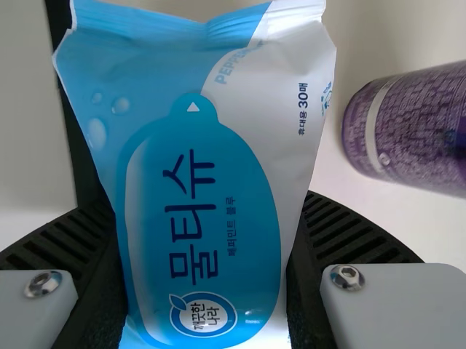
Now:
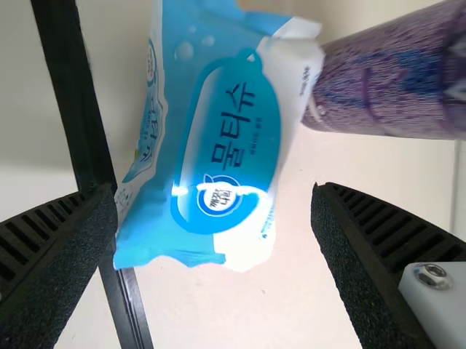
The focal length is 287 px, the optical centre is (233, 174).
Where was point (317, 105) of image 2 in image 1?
[378, 153]
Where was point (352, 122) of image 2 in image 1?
[430, 181]
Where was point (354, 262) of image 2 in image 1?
on the gripper
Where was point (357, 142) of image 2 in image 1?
[419, 192]
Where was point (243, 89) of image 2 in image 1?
moved
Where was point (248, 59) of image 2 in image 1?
moved
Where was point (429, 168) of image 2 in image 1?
out of view
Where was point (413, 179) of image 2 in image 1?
out of view
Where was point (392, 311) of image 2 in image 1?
on the gripper
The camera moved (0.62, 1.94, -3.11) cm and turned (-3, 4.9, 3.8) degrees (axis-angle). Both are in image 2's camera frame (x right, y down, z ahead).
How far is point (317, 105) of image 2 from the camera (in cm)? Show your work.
Match in image 1: (378, 153)
Lens distortion: small
With the camera's turn undone = (378, 153) rotated by (3, -4.9, -3.8) degrees = (347, 130)
Shift in x = 347 - 317 = 30 px
Pixels from centre = 347 - 233 = 114 px
Depth = (focal length · move right - pixels from centre · move ahead) / shift = (287 · 0.62 - 114 · (-3.11)) / 30 = (177.94 - (-354.54)) / 30 = 532.48 / 30 = 17.7 cm
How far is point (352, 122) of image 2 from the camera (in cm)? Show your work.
Match in image 1: (430, 181)
Lens distortion: small
With the camera's turn undone = (430, 181) rotated by (3, -4.9, -3.8) degrees = (396, 154)
Shift in x = 396 - 352 = 44 px
Pixels from centre = 396 - 233 = 163 px
Depth = (focal length · move right - pixels from centre · move ahead) / shift = (287 · 0.62 - 163 · (-3.11)) / 44 = (177.94 - (-506.93)) / 44 = 684.87 / 44 = 15.6 cm
